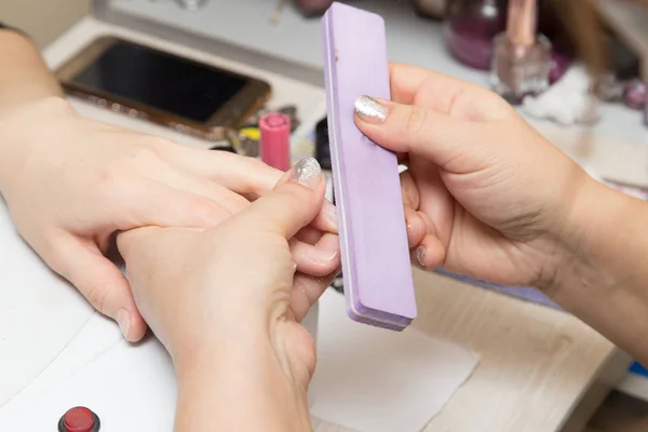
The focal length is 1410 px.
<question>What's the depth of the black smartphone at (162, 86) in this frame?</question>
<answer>92.4 centimetres</answer>
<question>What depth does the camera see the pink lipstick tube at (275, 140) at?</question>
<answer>81.0 centimetres</answer>
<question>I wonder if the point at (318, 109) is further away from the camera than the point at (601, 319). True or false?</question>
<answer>true</answer>
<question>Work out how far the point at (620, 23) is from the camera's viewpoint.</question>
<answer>90.2 centimetres</answer>
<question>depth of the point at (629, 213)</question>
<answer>71.8 centimetres</answer>
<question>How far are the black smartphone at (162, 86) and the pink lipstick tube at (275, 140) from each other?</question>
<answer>14.5 centimetres</answer>
